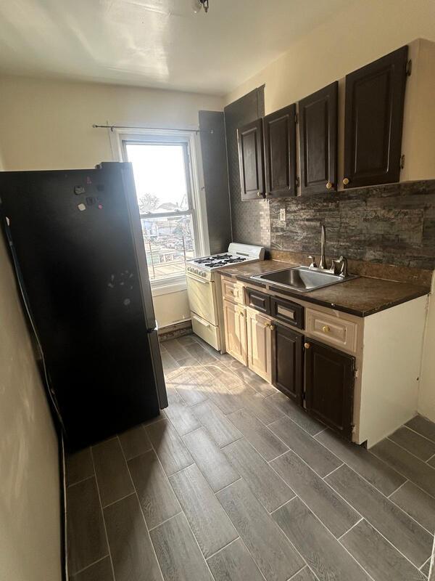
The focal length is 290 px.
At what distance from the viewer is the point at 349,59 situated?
2.01 meters

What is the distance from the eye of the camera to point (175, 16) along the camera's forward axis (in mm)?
1875

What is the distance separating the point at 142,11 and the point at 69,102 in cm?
127

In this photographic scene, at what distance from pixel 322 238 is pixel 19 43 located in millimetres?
2601

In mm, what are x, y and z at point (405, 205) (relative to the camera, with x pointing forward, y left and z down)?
(1857, -1188, -534)

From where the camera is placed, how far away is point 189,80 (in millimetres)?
2887

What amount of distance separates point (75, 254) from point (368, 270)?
2011mm

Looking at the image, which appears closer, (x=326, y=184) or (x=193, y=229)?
(x=326, y=184)

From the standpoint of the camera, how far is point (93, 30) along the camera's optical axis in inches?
77.6

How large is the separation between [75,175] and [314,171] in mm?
1544

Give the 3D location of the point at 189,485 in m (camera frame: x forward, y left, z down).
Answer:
(1.70, 0.16, 1.12)

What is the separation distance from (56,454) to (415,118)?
8.98 feet

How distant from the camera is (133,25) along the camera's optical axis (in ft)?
6.36

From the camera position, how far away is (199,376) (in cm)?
278

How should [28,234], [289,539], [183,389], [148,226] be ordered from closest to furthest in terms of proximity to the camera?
[289,539], [28,234], [183,389], [148,226]

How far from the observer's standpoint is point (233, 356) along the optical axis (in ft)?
9.93

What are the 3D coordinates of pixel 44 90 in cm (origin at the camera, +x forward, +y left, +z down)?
(259, 152, -176)

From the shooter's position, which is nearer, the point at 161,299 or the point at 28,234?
the point at 28,234

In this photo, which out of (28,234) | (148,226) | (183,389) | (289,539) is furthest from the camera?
(148,226)

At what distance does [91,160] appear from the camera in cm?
288

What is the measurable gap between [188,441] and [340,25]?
3031 millimetres

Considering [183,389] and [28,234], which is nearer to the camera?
[28,234]

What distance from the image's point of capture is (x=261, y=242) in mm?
3270
